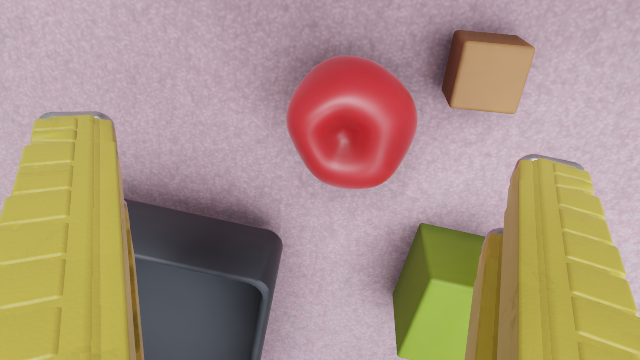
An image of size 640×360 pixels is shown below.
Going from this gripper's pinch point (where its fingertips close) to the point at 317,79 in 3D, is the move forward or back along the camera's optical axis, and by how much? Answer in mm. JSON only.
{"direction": "forward", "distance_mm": 32}

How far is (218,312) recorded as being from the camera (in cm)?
28.3

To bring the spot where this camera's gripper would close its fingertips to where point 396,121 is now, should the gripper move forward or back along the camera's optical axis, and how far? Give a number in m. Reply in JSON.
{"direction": "forward", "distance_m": 0.025}

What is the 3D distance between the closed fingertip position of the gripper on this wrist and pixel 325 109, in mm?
39

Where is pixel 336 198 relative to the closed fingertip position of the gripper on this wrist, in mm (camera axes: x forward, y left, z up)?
(108, -11, -8)

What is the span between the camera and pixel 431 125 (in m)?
0.23

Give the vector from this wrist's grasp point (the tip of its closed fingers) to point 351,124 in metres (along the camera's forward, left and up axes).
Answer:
(0.030, -0.014, 0.026)

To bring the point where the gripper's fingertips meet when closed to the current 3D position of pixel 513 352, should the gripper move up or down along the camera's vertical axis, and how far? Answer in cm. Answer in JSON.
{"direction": "down", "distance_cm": 2.7}

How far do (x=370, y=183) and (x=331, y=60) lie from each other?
0.06 m

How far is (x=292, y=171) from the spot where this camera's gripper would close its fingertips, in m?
0.10

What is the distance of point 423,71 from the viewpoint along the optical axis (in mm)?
215

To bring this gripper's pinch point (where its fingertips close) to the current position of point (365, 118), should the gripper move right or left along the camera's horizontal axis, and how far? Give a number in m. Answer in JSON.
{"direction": "right", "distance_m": 0.019}

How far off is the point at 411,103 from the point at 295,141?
5.0 cm

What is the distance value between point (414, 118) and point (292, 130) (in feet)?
0.17

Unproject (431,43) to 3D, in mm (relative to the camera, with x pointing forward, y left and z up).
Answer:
(208, -53, 65)

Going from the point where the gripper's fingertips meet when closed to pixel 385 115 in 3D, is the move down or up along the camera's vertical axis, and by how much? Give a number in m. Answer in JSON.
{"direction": "up", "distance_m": 0.028}

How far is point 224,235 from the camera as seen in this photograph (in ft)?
0.77

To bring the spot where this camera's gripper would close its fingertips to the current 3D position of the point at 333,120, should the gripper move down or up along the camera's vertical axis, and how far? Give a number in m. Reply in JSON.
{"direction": "up", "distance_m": 0.027}

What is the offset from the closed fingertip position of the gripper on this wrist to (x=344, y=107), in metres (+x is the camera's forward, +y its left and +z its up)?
(0.023, -0.011, 0.031)

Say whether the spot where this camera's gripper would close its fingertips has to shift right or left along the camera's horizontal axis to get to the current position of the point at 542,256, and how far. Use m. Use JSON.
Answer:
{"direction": "right", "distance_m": 0.050}
